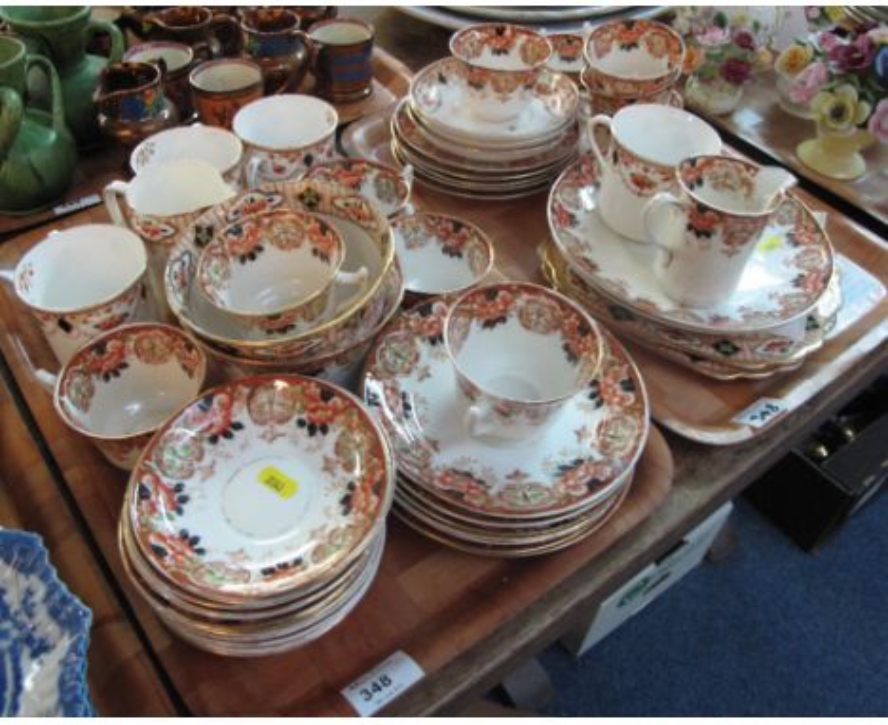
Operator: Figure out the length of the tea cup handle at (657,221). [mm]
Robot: 45mm
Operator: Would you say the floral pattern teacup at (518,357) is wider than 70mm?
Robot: yes
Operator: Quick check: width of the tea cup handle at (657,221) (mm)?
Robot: 26mm
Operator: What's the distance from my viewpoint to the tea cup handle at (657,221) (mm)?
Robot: 746mm
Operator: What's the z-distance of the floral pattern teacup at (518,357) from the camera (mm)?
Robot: 712mm
